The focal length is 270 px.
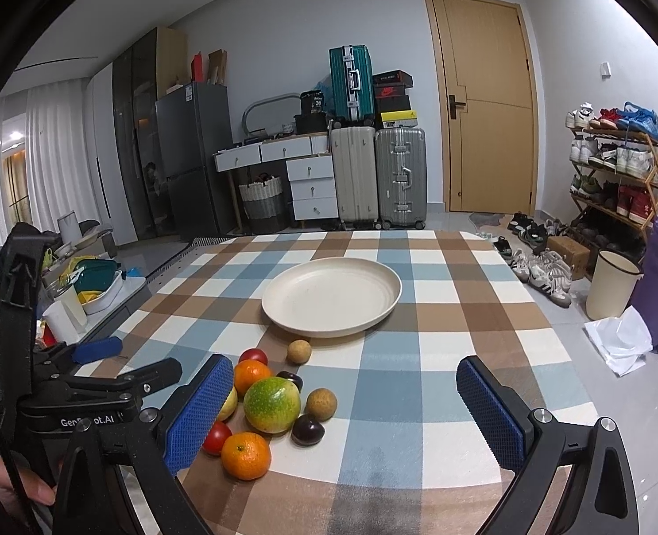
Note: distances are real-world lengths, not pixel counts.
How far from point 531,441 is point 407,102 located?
228.2 cm

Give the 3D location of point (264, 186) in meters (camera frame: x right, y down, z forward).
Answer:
(-0.529, -0.658, 2.100)

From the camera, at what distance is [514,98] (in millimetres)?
1749

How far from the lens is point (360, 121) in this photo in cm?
187.4

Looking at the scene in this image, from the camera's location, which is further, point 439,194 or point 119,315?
point 439,194

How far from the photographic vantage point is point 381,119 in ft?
6.16

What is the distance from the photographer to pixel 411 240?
1.789ft

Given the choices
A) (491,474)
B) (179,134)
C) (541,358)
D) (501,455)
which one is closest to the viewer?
(501,455)

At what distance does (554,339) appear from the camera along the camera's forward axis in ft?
0.76

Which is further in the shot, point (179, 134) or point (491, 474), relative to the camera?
point (179, 134)

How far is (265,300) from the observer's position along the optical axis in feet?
1.16

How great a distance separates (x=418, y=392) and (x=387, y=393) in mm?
29

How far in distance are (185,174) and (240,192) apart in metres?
0.56

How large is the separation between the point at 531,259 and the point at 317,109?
181.6cm

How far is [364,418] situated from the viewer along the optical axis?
0.20 m

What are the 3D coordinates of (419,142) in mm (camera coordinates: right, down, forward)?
(637, -906, 1738)

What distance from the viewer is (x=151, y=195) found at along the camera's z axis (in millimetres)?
2375

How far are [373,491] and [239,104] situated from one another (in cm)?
295.4

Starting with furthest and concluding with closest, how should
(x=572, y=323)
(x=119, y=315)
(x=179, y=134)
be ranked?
(x=179, y=134)
(x=572, y=323)
(x=119, y=315)

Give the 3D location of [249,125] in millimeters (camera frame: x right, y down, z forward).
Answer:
(-788, -1386, 2321)

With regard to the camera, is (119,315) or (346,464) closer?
(346,464)

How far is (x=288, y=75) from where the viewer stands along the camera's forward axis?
6.840 feet

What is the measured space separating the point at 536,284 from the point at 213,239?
96.25 inches
